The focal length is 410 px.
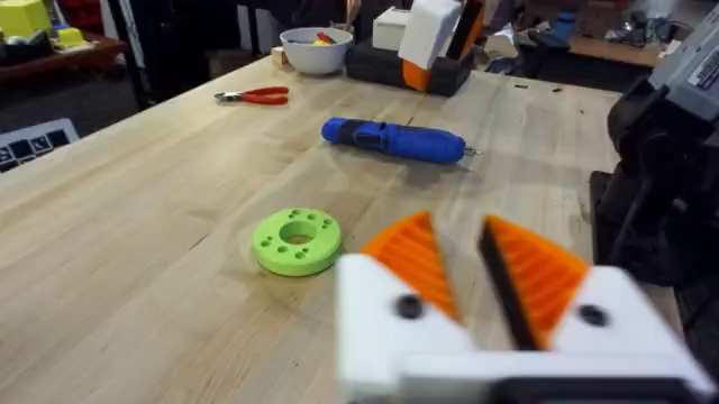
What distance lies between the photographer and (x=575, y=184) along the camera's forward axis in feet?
1.766

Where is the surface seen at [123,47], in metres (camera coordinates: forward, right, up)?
(1.455, -0.831, 0.565)

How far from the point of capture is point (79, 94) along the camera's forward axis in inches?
122.50

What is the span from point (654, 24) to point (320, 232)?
193.9cm

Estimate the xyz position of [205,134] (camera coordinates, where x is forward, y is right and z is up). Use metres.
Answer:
(0.631, -0.233, 0.111)

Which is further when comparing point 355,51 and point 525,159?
point 355,51

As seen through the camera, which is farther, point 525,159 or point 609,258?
point 525,159

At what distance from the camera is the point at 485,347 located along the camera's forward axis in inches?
13.08

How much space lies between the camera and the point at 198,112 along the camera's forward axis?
697 millimetres

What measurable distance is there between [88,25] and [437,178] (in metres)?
3.990

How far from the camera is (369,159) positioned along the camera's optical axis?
1.894 ft

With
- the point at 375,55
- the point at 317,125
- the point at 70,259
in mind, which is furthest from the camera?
the point at 375,55

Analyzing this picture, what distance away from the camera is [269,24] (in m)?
2.560

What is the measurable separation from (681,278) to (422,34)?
1.104 ft

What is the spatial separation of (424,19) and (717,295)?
1.203 feet

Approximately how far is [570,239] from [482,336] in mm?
182

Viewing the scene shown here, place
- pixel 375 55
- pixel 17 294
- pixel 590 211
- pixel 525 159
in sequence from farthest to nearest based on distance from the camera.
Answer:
pixel 375 55, pixel 525 159, pixel 590 211, pixel 17 294

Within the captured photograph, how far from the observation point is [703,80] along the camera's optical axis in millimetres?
325

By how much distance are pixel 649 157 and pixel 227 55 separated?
8.089ft

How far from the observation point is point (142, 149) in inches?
23.00

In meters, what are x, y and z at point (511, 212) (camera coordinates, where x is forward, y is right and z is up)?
(0.483, 0.183, -0.008)

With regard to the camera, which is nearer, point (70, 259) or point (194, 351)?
point (194, 351)

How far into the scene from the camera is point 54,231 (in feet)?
1.424
